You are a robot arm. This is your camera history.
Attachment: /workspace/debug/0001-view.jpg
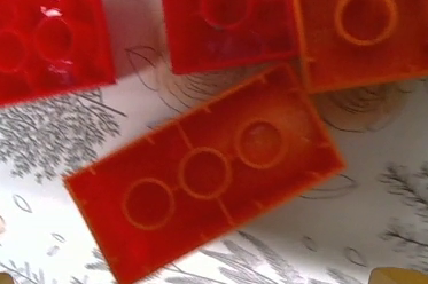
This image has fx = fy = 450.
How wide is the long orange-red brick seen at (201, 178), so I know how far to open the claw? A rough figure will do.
approximately 31 mm
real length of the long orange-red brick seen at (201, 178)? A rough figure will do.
approximately 63 mm
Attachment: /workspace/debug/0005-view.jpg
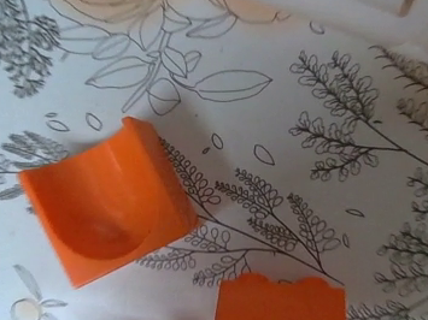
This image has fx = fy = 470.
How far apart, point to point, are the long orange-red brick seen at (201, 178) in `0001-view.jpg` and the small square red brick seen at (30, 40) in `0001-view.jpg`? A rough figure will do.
approximately 62 mm
